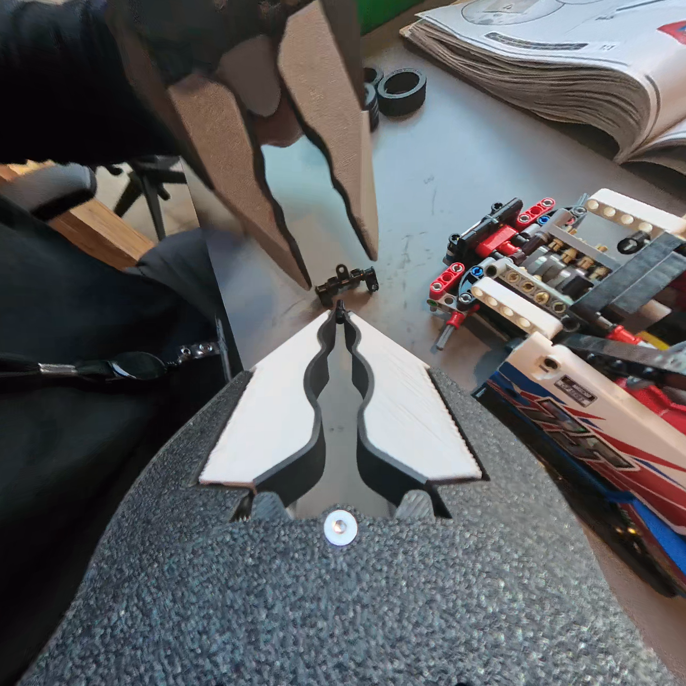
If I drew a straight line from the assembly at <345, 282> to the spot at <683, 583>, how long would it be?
Approximately 19 centimeters.
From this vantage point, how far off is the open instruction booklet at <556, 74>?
Approximately 19 centimeters.
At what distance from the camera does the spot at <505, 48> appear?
Approximately 22 centimeters.
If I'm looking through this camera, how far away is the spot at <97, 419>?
Approximately 18 centimeters.
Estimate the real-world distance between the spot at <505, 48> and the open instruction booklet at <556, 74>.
Approximately 6 centimeters.
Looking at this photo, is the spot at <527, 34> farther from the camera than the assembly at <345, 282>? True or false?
True.
